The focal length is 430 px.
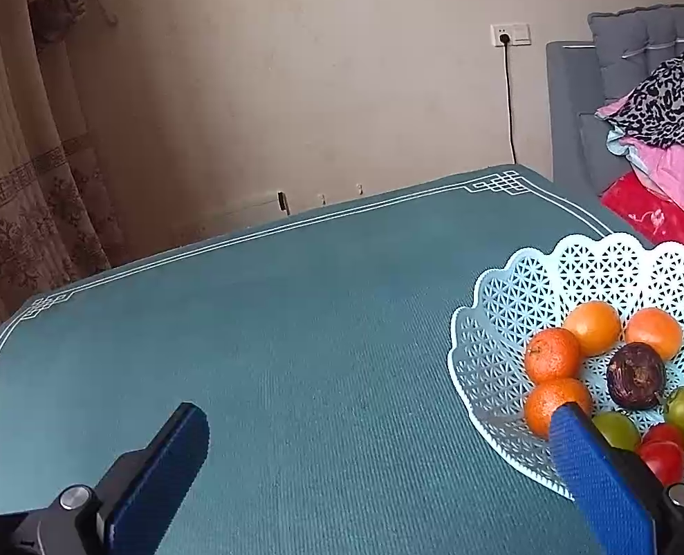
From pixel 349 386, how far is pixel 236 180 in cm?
126.0

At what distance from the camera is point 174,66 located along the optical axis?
1.20 meters

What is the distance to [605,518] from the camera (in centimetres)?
6.7

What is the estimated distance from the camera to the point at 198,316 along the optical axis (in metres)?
0.40

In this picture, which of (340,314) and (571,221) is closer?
(340,314)

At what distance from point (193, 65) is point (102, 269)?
27.74 inches

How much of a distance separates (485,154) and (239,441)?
1.57 m

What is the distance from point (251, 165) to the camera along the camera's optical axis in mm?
1410

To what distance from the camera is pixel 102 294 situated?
1.578 ft

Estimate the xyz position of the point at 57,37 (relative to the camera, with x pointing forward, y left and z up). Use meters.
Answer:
(0.894, 0.850, 0.703)

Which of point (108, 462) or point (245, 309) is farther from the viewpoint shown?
point (245, 309)

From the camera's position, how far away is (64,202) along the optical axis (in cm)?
93.6

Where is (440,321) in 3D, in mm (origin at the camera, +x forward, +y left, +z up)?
(328, -78, -35)

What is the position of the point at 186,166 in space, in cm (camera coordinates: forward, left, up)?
(135.7, 53.5, 38.0)

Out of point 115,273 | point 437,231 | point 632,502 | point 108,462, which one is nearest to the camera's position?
point 632,502

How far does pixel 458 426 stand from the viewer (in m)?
0.24

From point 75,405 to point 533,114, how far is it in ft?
5.81

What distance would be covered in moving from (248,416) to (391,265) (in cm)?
20.6

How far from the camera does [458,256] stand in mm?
404

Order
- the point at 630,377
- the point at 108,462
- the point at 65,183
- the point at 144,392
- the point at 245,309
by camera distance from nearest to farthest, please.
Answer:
the point at 630,377 → the point at 108,462 → the point at 144,392 → the point at 245,309 → the point at 65,183

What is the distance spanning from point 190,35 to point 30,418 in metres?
1.27

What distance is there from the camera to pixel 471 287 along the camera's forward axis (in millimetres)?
358

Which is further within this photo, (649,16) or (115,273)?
(649,16)
